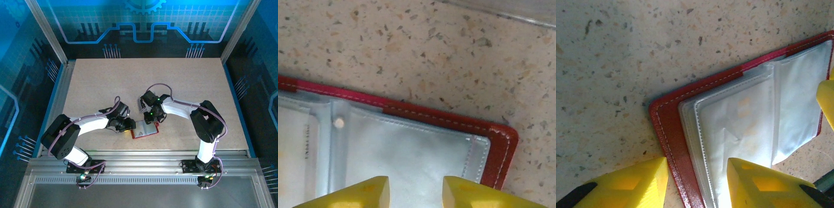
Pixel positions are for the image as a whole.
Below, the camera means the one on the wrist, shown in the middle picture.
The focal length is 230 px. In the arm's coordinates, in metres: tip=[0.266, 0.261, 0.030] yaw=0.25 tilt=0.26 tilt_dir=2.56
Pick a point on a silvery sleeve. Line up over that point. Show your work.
Silvery sleeve: at (411, 152)
Spot straight below the gripper: (420, 170)
Offset right in the image ~ -0.004 m
Offset up in the image ~ 0.008 m
Image right, in the arm's axes = (cos(yaw), sin(yaw)) = (cos(0.25), sin(0.25)) = (0.969, 0.247)
Image up, in the arm's axes = (-sin(yaw), cos(yaw)) = (-0.247, 0.969)
Move = offset right * image right + offset up * image up = -0.004 * (0.969, 0.247) + 0.008 * (-0.247, 0.969) = (-0.006, 0.007) m
New position = tip + move = (0.266, 0.261) + (-0.006, 0.007) = (0.260, 0.268) m
Distance to move = sqrt((-0.006)**2 + 0.007**2) = 0.009 m
Already lined up (within 0.02 m)? 0.009 < 0.02, so yes
